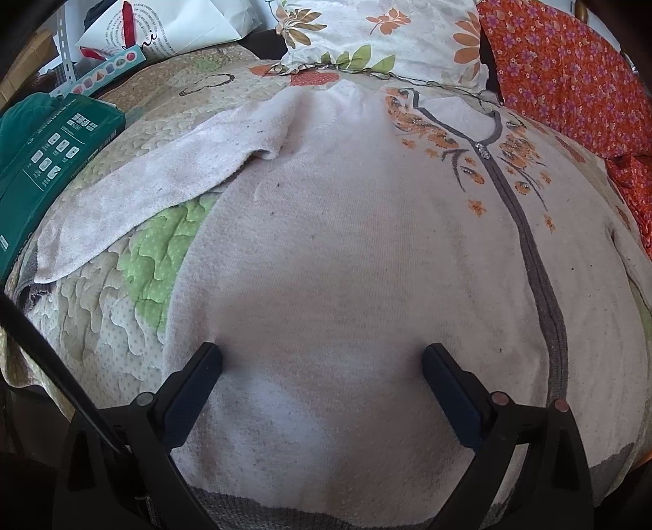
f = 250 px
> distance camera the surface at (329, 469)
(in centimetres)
8.5 centimetres
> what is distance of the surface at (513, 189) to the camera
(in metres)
0.176 metres
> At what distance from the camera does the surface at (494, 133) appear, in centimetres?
24.0 centimetres
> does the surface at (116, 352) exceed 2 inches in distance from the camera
yes
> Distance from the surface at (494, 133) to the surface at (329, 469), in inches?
15.4 inches
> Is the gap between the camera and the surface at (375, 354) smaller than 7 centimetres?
no
